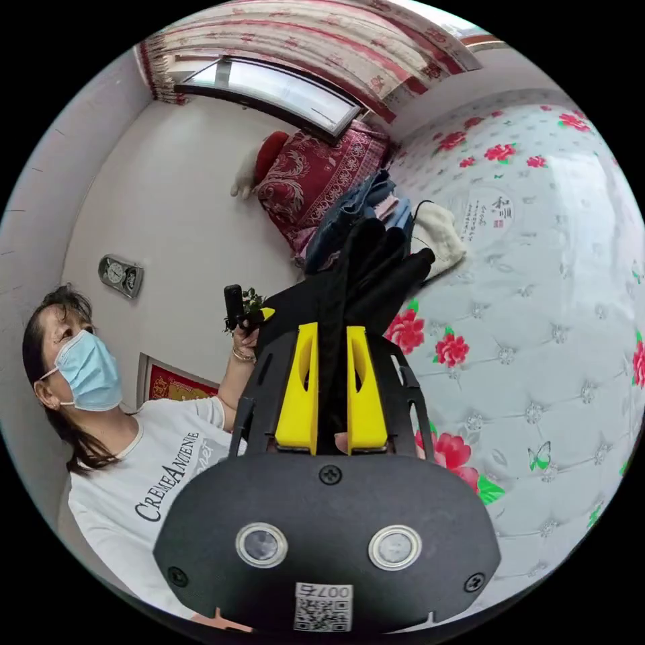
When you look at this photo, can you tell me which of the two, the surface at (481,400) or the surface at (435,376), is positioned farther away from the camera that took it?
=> I think the surface at (435,376).
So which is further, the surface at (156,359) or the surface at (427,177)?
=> The surface at (156,359) lies farther out.
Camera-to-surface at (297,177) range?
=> Its depth is about 958 mm.
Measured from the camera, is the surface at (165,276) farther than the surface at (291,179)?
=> Yes.
